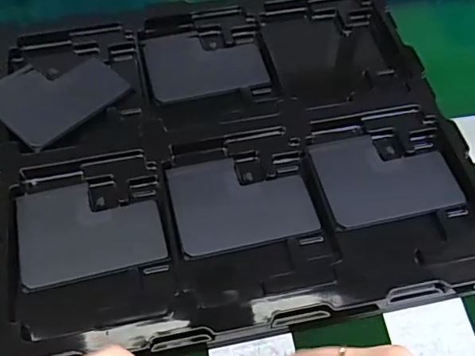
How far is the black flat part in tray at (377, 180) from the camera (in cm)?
33.9
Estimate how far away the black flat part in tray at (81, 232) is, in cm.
32.3
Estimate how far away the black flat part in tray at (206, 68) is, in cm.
39.3
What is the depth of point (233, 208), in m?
0.330
